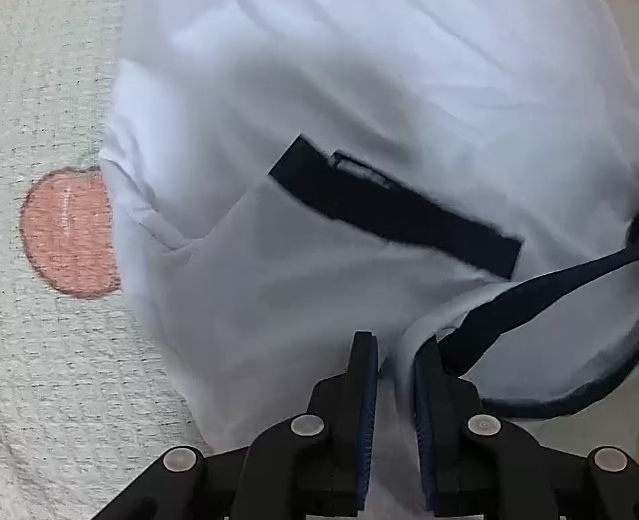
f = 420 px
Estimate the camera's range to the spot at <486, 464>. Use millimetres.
67 millimetres
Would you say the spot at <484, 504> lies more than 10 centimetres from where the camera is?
no
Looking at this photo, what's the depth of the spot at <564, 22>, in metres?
0.244 metres
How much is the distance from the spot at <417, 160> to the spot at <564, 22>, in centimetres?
19.8 centimetres
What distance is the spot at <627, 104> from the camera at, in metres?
0.237 metres
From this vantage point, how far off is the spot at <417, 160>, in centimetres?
19.4 centimetres
